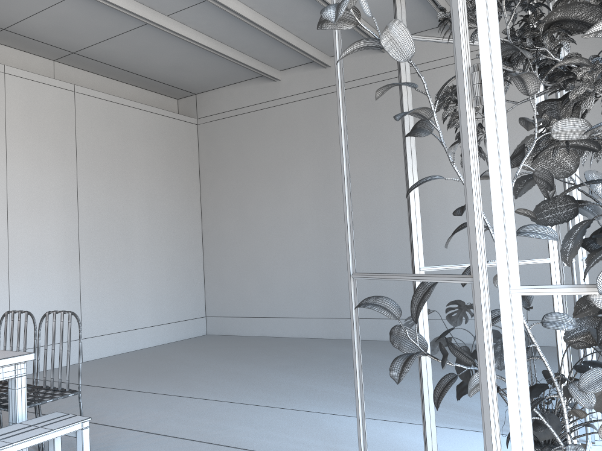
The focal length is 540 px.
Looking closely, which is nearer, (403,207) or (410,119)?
(410,119)

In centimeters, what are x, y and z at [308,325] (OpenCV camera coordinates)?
(12, 157, 835)

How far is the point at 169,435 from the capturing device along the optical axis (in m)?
3.94

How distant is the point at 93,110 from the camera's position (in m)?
7.77

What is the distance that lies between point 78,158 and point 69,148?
182mm

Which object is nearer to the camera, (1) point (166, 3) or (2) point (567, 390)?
(2) point (567, 390)

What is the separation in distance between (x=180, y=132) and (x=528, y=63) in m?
7.87

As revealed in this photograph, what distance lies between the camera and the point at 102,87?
849cm

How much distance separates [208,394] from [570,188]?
3.95m

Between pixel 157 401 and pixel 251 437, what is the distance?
150 cm

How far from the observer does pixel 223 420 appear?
4.23 meters

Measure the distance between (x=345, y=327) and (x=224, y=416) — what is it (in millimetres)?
3896

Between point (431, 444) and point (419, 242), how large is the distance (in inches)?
35.6

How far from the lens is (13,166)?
6.66 meters

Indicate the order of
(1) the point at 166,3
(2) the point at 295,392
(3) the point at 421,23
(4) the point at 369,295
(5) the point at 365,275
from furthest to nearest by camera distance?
(4) the point at 369,295 > (3) the point at 421,23 > (1) the point at 166,3 > (2) the point at 295,392 > (5) the point at 365,275

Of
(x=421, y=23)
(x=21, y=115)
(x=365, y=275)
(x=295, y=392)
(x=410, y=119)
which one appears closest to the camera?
(x=365, y=275)

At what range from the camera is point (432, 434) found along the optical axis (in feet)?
7.90

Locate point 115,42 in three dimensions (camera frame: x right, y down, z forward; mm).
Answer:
(-2528, -2500, 7280)

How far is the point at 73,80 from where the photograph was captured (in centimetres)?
804

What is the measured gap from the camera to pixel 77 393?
11.2 ft

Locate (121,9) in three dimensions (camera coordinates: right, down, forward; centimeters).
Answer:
(-204, -246, 608)

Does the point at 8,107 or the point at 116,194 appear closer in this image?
the point at 8,107

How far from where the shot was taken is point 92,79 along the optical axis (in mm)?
8336
